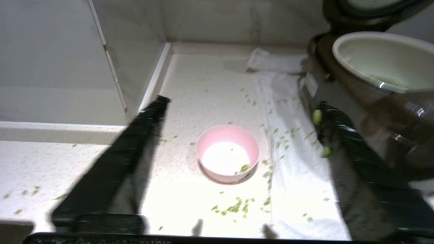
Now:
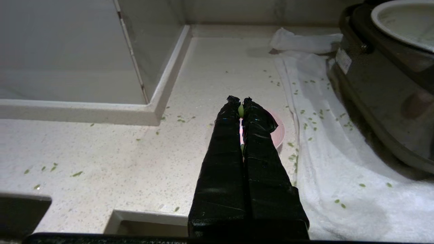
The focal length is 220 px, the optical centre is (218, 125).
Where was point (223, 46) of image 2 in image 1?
[203, 63]
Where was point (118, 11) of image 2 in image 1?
[103, 44]
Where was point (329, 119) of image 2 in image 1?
[299, 137]
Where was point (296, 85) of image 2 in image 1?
[270, 105]
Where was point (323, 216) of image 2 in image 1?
[293, 229]
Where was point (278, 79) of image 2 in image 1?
[254, 98]
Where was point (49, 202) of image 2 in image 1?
[31, 226]
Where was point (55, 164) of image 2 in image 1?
[36, 188]
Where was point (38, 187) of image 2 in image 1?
[20, 212]
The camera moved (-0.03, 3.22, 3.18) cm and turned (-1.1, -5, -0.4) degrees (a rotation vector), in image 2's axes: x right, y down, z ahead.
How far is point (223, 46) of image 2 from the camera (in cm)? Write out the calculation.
Match in image 1: (203, 63)
Lens distortion: small
With the camera's turn undone = (203, 63) rotated by (1.1, 5, 0.4) degrees = (223, 59)
Shift in y = 59 − 46 = 13 px
Pixels from centre = 59 − 125 = -66 px
Depth = (focal length × move down − pixels from centre × move ahead) / shift = (220 × 3.22 − (-66) × 3.18) / 13 = (708.4 − (-209.88)) / 13 = 918.28 / 13 = 70.6 cm
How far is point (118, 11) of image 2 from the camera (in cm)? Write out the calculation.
Match in image 1: (103, 44)
Lens distortion: small
With the camera's turn undone = (103, 44) rotated by (1.1, 5, 0.4) degrees = (126, 42)
Shift in y = 42 − 11 = 31 px
Pixels from centre = 42 − 125 = -83 px
Depth = (focal length × move down − pixels from centre × move ahead) / shift = (220 × 3.22 − (-83) × 3.18) / 31 = (708.4 − (-263.94)) / 31 = 972.34 / 31 = 31.4 cm
